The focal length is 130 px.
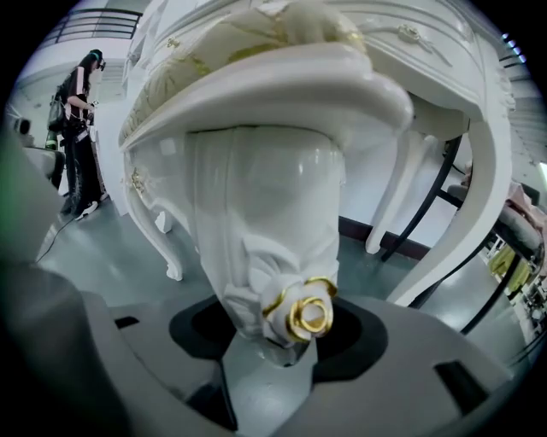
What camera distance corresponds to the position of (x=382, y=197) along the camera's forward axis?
0.461 meters

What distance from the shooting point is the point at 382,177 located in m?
0.433

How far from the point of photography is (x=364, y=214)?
1.749ft

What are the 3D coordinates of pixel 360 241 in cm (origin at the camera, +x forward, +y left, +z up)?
(57.7, -43.2, -10.9)

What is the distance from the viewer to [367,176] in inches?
18.21

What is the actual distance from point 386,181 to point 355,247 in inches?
13.00

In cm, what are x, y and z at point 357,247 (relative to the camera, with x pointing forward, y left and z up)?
(54.9, -39.8, -13.2)

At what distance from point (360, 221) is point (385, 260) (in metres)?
0.222

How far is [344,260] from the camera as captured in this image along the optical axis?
0.496 m

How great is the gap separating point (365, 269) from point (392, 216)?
0.802 feet

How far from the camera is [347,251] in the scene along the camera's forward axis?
535 millimetres

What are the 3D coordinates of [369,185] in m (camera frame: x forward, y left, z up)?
(0.474, -0.410, 0.150)

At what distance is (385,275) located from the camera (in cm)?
42.4

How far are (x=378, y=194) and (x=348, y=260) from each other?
0.320m

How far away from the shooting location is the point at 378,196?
0.473 m

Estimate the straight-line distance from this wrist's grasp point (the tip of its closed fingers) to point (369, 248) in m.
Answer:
0.612

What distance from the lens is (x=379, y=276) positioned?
42.1cm

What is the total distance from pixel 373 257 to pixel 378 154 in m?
0.453

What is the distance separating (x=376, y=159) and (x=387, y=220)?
0.838ft
